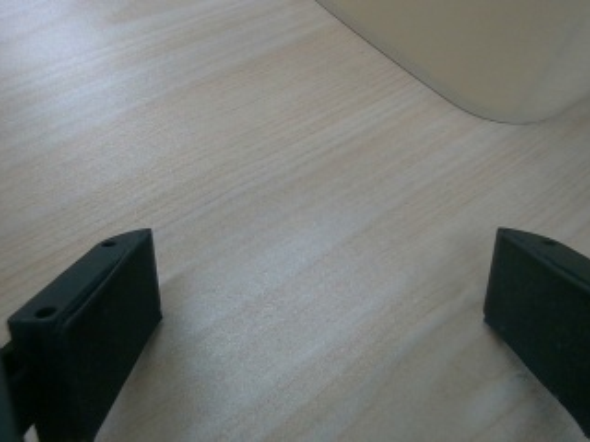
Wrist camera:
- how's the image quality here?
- it's a bit soft and grainy, with dim light and a pale sheen on the surface.
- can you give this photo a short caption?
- robot gripper over a wood-grain surface
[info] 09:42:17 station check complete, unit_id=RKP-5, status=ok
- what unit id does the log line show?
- RKP-5
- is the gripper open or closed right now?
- open
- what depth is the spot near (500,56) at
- 0.118m.
